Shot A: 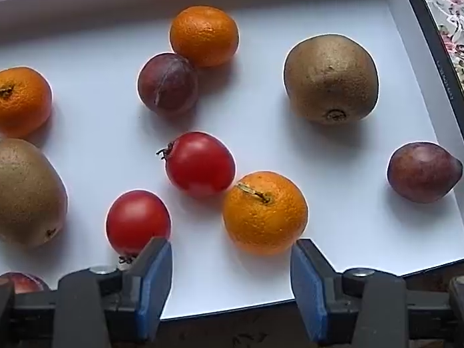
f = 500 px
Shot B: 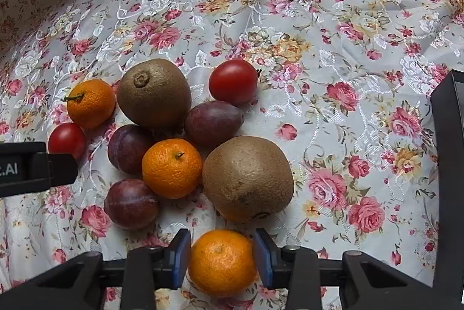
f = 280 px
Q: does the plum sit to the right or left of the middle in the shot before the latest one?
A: right
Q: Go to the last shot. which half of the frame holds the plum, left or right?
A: left
